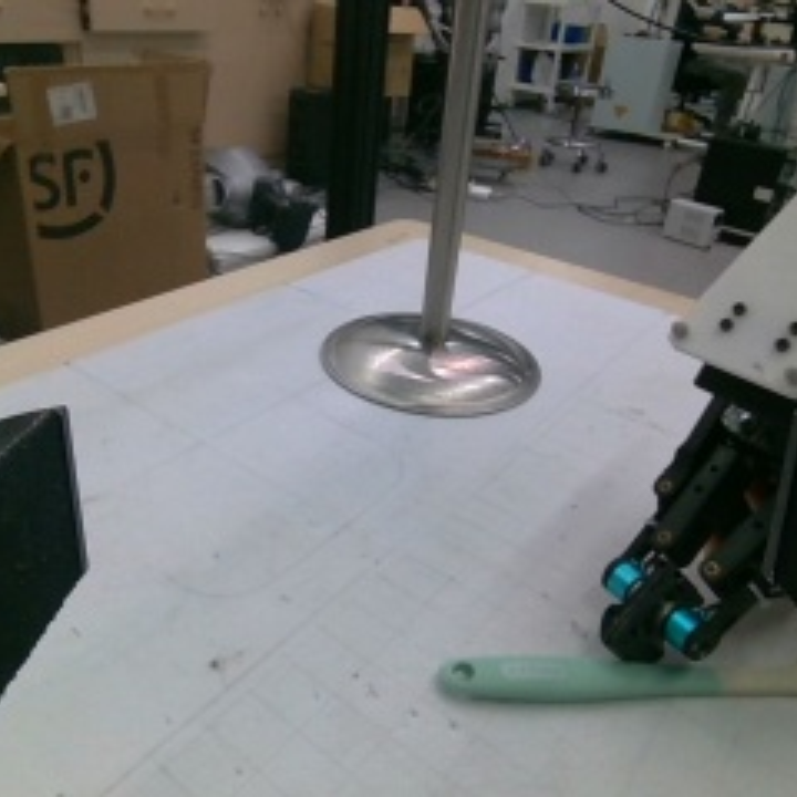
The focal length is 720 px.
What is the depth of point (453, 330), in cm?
53.5
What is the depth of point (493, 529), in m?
0.349
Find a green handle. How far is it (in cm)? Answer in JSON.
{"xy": [529, 679], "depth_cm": 26.7}
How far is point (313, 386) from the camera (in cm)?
46.1
